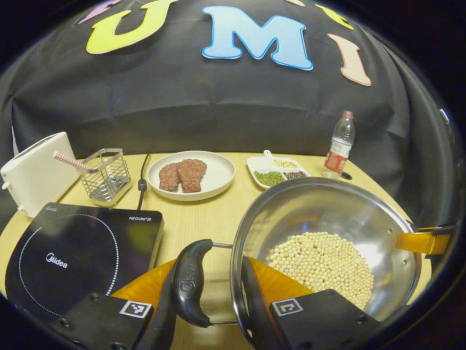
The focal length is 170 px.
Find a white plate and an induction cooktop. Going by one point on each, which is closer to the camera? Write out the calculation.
White plate: at (219, 176), depth ≈ 42.9 cm
Induction cooktop: at (87, 246), depth ≈ 17.6 cm
Compare the depths: 17.6 < 42.9
Answer: induction cooktop
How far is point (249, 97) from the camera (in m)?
0.44
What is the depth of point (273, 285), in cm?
8.5
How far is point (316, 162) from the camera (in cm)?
51.8
